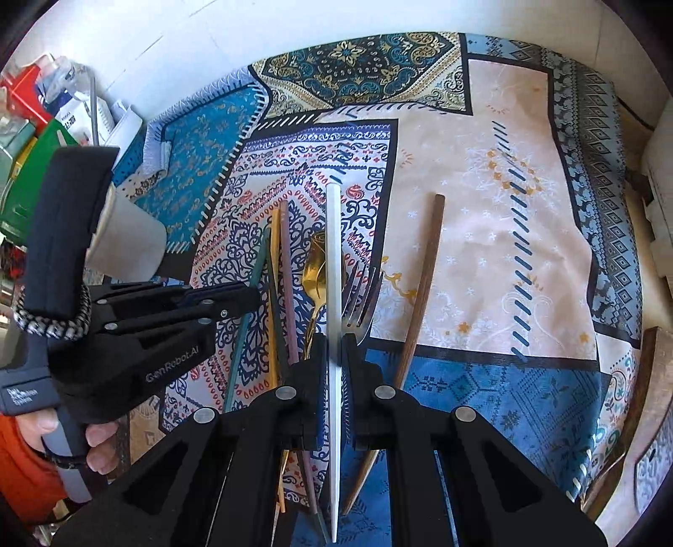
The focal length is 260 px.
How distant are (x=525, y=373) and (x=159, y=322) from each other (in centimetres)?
20.8

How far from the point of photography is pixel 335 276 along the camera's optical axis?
105 millimetres

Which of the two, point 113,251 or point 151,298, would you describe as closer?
point 151,298

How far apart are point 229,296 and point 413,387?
0.416 feet

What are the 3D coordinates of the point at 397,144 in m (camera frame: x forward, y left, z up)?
(0.196, -0.058, 0.114)

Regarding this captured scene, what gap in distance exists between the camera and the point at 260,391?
0.167 m

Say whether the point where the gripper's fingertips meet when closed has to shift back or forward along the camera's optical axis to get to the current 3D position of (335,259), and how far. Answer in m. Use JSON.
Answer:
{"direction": "back", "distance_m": 0.026}

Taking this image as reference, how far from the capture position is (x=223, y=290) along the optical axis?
0.530 feet

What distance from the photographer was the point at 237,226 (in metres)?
0.217

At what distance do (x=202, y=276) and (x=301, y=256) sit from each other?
9.9 centimetres

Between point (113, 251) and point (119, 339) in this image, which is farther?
point (113, 251)

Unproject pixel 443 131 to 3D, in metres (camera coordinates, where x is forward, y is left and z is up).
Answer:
(0.181, -0.098, 0.125)

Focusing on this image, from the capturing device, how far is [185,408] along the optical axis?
18.0 cm

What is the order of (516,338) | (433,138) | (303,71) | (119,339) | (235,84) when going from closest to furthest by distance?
1. (119,339)
2. (516,338)
3. (433,138)
4. (303,71)
5. (235,84)

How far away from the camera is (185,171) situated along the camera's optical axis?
0.287m

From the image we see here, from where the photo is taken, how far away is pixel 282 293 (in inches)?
7.25

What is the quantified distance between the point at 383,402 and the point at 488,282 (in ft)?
0.381

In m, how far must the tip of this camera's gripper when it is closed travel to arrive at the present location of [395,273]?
0.066

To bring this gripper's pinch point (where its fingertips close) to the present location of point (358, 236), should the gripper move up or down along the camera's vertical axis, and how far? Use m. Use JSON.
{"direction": "up", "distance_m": 0.065}

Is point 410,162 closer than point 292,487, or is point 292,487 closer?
point 292,487

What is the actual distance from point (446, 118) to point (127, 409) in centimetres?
29.1

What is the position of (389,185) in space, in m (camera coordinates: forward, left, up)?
(0.182, -0.045, 0.069)

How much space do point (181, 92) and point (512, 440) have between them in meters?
0.554

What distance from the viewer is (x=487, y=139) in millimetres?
171

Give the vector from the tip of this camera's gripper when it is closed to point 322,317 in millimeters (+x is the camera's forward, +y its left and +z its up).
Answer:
(40, 6, 11)

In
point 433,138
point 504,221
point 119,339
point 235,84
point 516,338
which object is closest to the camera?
point 119,339

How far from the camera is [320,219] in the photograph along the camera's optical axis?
0.193 metres
